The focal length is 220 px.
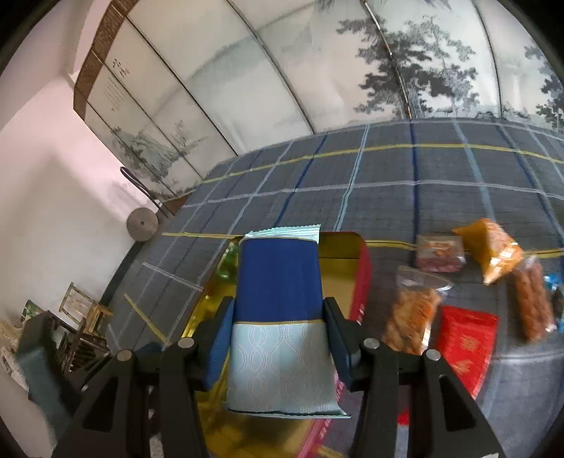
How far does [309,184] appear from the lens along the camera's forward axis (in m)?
0.368

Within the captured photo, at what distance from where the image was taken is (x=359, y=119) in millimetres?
806

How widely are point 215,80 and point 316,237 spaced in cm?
113.4

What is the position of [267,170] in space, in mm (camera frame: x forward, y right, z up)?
(489, -23, 172)

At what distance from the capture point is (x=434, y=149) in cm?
26.6

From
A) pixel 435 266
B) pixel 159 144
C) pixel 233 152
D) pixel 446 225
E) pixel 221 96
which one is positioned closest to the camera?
pixel 435 266

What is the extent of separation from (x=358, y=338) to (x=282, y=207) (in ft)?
0.987

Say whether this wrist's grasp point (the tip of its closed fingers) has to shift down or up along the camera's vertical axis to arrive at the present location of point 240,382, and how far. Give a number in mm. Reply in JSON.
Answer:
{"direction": "down", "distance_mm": 30}

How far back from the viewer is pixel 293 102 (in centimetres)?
86.9

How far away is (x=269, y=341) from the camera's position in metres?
0.098

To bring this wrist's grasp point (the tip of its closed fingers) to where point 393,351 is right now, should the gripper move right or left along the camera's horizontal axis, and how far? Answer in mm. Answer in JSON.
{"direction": "right", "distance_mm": 43}

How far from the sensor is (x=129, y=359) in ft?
0.196

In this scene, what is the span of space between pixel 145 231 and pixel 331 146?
112.18 inches

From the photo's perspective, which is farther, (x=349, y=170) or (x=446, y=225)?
(x=349, y=170)

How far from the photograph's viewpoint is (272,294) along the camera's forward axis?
0.370 feet

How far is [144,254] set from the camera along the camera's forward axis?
8.159 ft

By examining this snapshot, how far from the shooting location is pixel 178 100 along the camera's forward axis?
0.979 meters

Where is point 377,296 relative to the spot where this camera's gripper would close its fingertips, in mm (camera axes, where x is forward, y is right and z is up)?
(62, 96, -15)

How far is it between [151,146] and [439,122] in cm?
181.6

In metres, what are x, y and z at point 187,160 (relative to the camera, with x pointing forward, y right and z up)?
(1.432, -0.676, 0.626)

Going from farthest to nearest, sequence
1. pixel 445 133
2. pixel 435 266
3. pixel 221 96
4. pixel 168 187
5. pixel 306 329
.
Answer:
pixel 168 187
pixel 221 96
pixel 445 133
pixel 435 266
pixel 306 329

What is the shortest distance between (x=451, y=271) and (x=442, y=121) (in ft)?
1.184

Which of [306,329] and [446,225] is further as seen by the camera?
[446,225]

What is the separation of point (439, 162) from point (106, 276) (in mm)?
3370

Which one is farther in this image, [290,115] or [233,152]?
[233,152]

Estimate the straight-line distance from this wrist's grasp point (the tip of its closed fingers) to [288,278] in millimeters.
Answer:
21

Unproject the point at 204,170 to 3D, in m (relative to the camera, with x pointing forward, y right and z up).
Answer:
(1.478, -0.543, 0.546)
